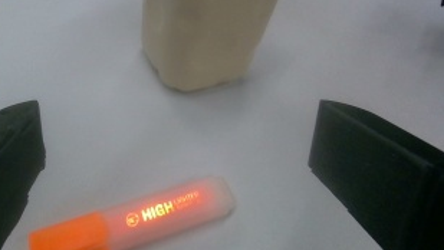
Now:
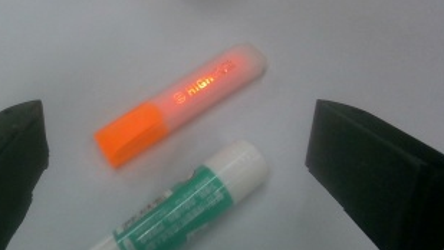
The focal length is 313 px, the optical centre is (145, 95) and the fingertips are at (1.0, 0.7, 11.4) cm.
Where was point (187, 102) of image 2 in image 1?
[139, 227]
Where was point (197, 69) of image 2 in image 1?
[162, 191]
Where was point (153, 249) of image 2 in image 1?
out of view
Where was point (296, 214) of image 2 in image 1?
out of view
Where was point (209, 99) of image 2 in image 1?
[163, 230]
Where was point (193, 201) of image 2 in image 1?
out of view
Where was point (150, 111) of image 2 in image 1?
[97, 225]
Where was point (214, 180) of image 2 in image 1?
out of view
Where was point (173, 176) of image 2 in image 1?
out of view
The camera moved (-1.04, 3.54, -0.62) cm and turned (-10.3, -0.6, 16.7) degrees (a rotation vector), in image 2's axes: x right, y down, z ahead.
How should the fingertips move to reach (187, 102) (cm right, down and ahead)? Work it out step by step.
Match in image 1: (139, 227)
Lens distortion: small
Without the rotation = (139, 227) rotated by (10.3, 0.6, -16.7) degrees = (171, 162)
Disparity in y = 162 − 102 = 60 px
Pixels from centre = 162 − 95 = 67 px
Depth = (focal length × move down − pixels from centre × move ahead) ÷ disparity = (313 × 3.54 − 67 × (-0.62)) ÷ 60 = (1108.02 − (-41.54)) ÷ 60 = 1149.56 ÷ 60 = 19.2 cm
Right of the camera = (x − centre x) × depth ÷ focal length = (187 − 145) × 19.2 ÷ 313 = 2.6 cm
Down from the camera = (y − centre y) × depth ÷ focal length = (102 − 95) × 19.2 ÷ 313 = 0.4 cm
From the fingertips = (right, down, depth) − fingertips = (2.6, 0.4, 19.2) − (1.0, 0.7, 11.4) = (1.6, -0.3, 7.8) cm
If I closed now, would that point be between the fingertips? no
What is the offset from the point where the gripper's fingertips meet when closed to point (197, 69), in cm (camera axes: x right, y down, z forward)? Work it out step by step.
Match in image 1: (162, 191)
Lens distortion: small
Without the rotation = (162, 191) rotated by (10.3, 0.6, -16.7) degrees = (183, 124)
Disparity in y = 124 − 69 = 55 px
Pixels from centre = 124 − 95 = 29 px
Depth = (focal length × move down − pixels from centre × move ahead) ÷ disparity = (313 × 3.54 − 29 × (-0.62)) ÷ 55 = (1108.02 − (-17.98)) ÷ 55 = 1126 ÷ 55 = 20.5 cm
Right of the camera = (x − centre x) × depth ÷ focal length = (197 − 145) × 20.5 ÷ 313 = 3.4 cm
Down from the camera = (y − centre y) × depth ÷ focal length = (69 − 95) × 20.5 ÷ 313 = -1.7 cm
From the fingertips = (right, down, depth) − fingertips = (3.4, -1.7, 20.5) − (1.0, 0.7, 11.4) = (2.4, -2.4, 9.1) cm
If I closed now, would that point be between the fingertips? no
